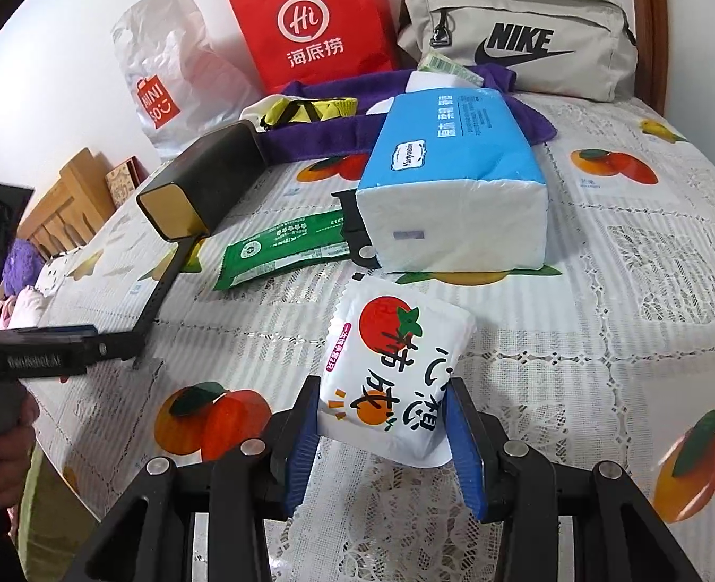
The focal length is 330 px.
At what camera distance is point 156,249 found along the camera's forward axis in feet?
0.97

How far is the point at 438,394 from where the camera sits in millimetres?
106

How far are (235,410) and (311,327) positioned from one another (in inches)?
2.28

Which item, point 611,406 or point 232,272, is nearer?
point 611,406

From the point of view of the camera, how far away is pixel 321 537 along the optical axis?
0.10 meters

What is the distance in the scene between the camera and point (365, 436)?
4.06 inches

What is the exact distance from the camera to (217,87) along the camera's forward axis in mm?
442

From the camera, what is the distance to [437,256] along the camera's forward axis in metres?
0.16

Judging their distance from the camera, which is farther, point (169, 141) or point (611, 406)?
point (169, 141)

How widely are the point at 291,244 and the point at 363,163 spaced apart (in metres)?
0.11

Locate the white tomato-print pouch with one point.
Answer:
[396, 377]

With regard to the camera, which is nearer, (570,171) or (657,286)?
(657,286)

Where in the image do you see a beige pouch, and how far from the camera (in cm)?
[516, 42], 30.0 cm

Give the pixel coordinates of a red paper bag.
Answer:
(313,20)

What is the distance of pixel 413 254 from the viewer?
164mm

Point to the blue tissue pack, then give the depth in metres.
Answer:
[452, 180], 0.129 metres

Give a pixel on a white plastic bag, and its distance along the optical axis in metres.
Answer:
[165, 79], 0.388 metres

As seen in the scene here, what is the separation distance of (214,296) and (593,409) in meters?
0.22

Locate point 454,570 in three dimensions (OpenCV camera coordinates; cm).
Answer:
(3.0, 9.4, 7.7)

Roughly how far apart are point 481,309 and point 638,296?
8.9 centimetres

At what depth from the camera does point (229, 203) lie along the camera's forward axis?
0.29 metres

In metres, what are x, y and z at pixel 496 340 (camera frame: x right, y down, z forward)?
(0.061, 0.022, 0.134)

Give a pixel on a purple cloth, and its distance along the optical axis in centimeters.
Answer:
(324,137), 29.4 centimeters
